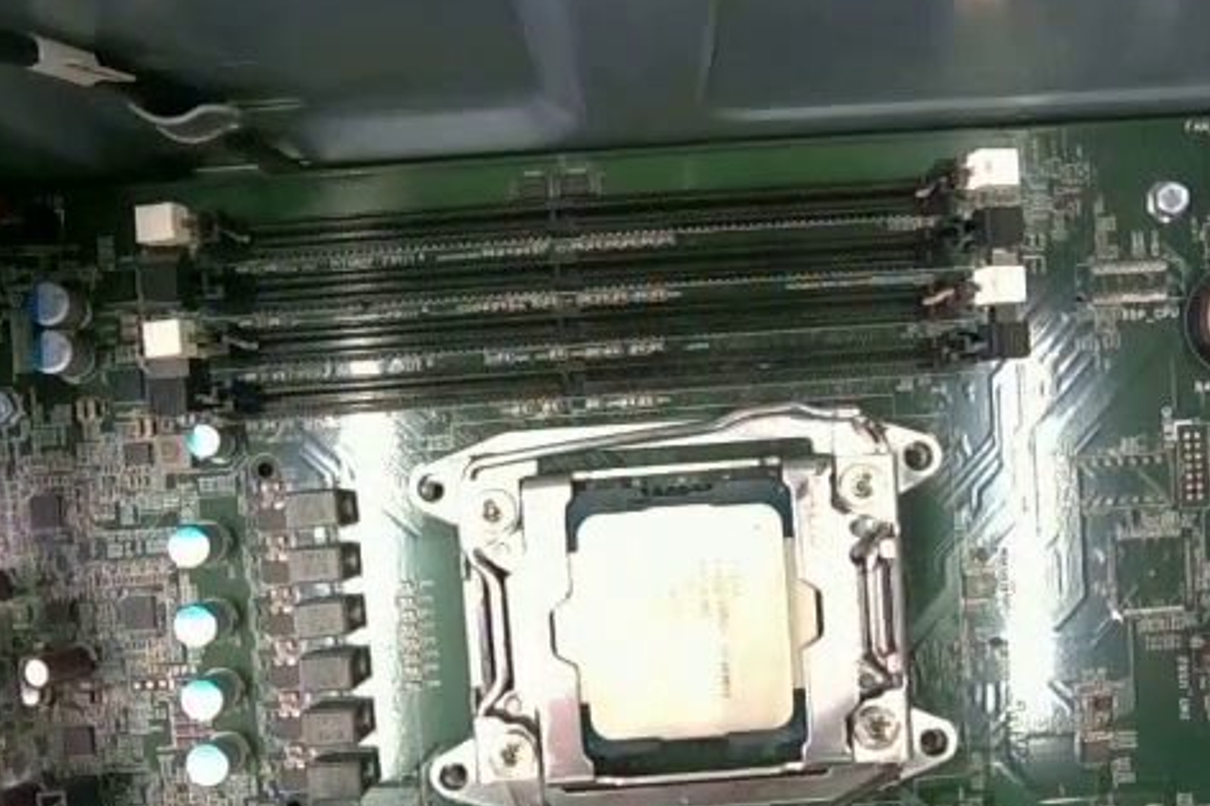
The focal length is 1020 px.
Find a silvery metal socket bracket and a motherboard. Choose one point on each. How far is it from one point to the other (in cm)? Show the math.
Silvery metal socket bracket: at (686, 617), depth ≈ 19.2 cm
Motherboard: at (379, 566), depth ≈ 19.8 cm
Offset in the image plane ≈ 6.1 cm
Depth offset = 19.8 − 19.2 = 0.6 cm
Total distance = √(offset in the image plane² + depth offset²) = √(6.1² + 0.6²) = 6.1 cm
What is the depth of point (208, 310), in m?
0.186
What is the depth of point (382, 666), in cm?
19.9
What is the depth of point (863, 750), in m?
0.196
